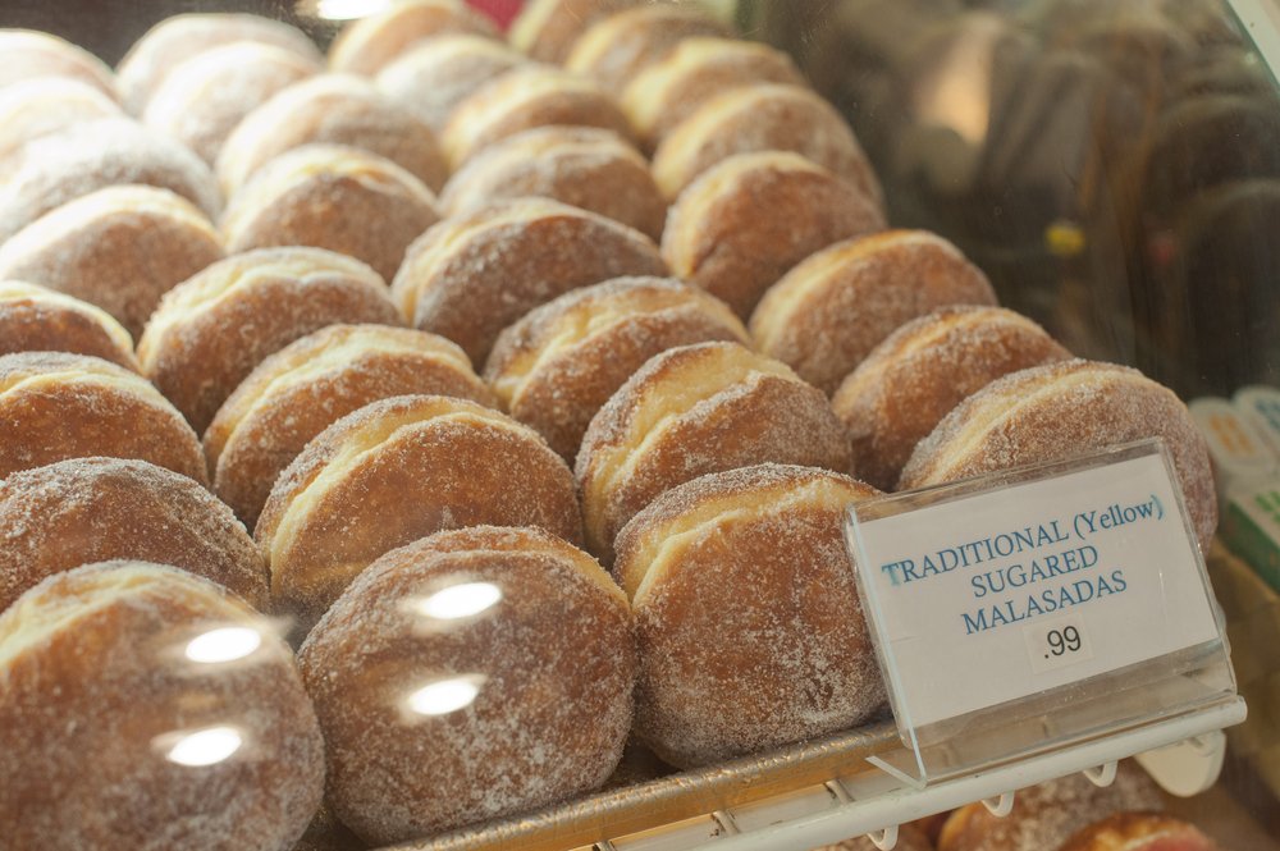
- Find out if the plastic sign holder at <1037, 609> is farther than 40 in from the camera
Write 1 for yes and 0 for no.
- 0
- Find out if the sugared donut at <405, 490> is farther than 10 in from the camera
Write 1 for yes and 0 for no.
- 1
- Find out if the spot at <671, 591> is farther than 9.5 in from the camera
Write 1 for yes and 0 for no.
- 1
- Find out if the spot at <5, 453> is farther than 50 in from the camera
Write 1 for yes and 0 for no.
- 0
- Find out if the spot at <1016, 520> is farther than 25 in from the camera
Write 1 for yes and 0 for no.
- 0
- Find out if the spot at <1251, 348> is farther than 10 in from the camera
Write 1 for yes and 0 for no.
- 1
